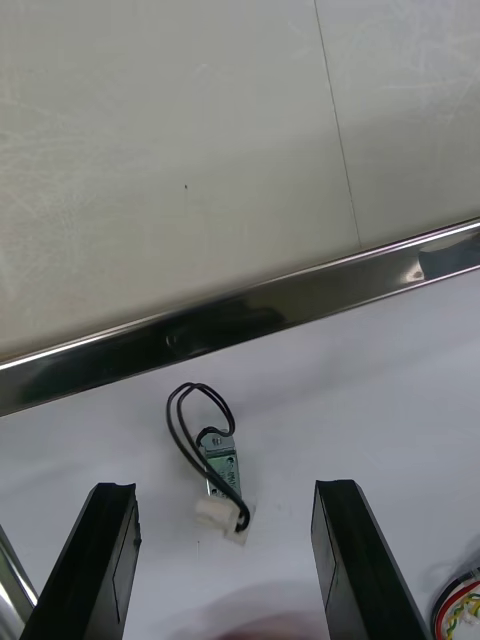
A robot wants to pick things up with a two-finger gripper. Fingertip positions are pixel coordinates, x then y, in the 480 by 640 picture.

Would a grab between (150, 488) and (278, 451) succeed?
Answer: Yes

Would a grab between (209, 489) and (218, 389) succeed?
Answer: No

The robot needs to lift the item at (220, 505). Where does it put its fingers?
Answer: [[134, 488], [297, 463]]

